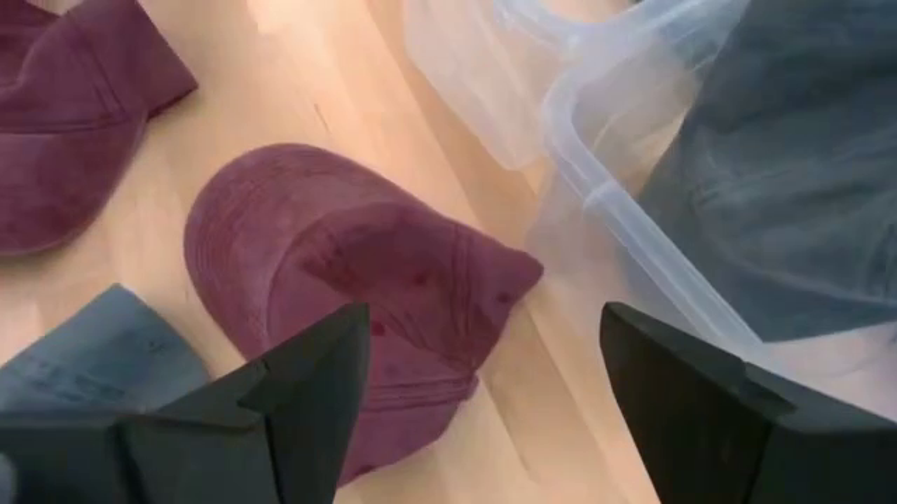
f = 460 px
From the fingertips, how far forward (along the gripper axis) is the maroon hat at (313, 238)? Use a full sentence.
Measured along the approach axis, the fingertips are short of the maroon hat at (313, 238) by 146 millimetres.
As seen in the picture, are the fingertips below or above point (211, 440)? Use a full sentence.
In the picture, the fingertips are above point (211, 440).
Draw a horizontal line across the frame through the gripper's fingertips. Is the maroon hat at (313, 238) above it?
Yes.
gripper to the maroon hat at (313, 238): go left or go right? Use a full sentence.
Relative to the end effector, the maroon hat at (313, 238) falls on the left.
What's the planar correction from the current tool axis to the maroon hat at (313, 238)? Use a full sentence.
Aligning the claw with the maroon hat at (313, 238) in the gripper's frame takes 88 millimetres to the left and 26 millimetres down.
